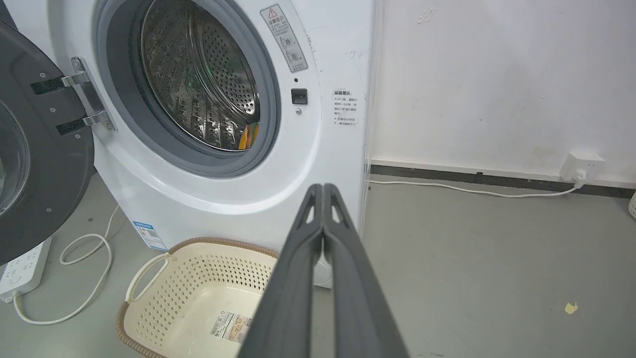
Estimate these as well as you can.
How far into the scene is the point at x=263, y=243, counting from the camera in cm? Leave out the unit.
54
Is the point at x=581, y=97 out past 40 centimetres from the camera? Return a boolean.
True
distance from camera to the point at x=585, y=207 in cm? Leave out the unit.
76
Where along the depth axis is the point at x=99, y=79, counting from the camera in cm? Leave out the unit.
43
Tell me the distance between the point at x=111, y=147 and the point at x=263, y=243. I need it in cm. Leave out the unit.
38
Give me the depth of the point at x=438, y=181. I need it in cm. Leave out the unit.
91
